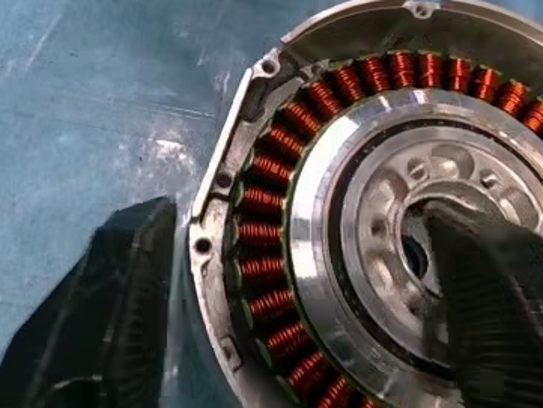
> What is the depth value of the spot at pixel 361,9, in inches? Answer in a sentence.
Measured from the camera, the spot at pixel 361,9 is 4.6 inches away.
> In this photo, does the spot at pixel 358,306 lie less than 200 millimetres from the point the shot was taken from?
Yes.
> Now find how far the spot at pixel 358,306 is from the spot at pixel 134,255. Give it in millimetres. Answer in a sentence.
The spot at pixel 134,255 and the spot at pixel 358,306 sit about 40 millimetres from each other.
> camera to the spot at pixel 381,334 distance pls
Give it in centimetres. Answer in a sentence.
From where the picture was taken, the spot at pixel 381,334 is about 10.2 centimetres away.
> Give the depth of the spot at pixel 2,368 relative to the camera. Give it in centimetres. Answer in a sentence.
The range from the camera to the spot at pixel 2,368 is 6.6 centimetres.
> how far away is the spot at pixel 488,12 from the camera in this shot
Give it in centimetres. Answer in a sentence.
The spot at pixel 488,12 sits 12.2 centimetres from the camera.
